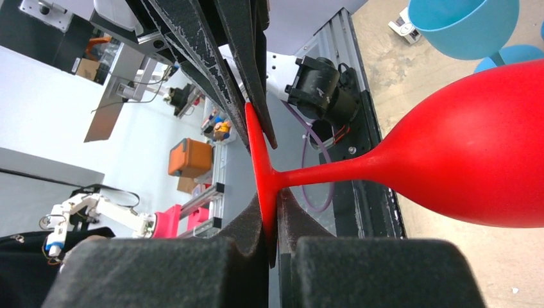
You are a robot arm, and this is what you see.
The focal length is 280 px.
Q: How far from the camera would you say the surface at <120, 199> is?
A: 97.1 in
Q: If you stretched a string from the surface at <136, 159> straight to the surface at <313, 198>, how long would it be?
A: 99.7 in
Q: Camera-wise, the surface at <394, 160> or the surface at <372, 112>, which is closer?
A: the surface at <394, 160>
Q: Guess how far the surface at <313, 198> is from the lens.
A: 21.1 in
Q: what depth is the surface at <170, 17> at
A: 4.5 in
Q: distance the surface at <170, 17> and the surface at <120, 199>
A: 108.2 in
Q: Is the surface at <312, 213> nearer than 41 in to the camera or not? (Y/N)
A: Y
